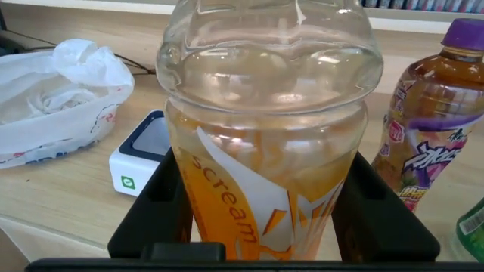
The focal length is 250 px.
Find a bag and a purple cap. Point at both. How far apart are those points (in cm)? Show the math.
Bag: pixel (81, 68), depth ~ 40.1 cm
Purple cap: pixel (464, 36), depth ~ 17.5 cm
Offset in the image plane ~ 42.2 cm
Depth offset = 40.1 - 17.5 = 22.6 cm
Straight-line distance = sqrt(offset in the image plane**2 + depth offset**2) = sqrt(42.2**2 + 22.6**2) = 47.9 cm
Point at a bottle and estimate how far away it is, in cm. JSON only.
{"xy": [435, 110], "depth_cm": 18.7}
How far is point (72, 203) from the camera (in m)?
0.287
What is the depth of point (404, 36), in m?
0.429
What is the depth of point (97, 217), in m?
0.271
